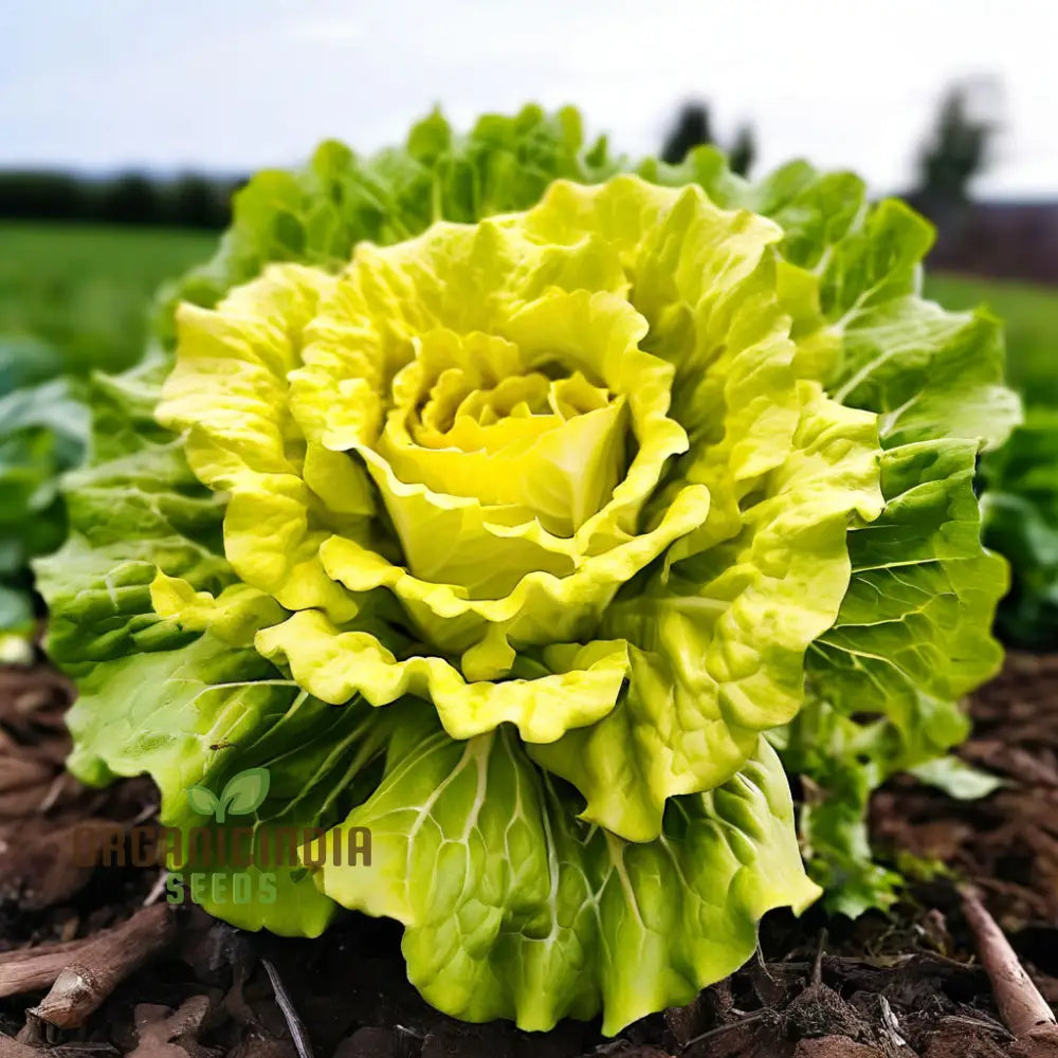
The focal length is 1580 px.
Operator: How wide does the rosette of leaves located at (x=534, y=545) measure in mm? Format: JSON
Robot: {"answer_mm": 313}
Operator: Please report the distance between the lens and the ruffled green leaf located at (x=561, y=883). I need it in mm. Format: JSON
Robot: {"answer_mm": 486}
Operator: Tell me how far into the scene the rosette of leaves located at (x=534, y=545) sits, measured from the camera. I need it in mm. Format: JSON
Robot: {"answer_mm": 487}
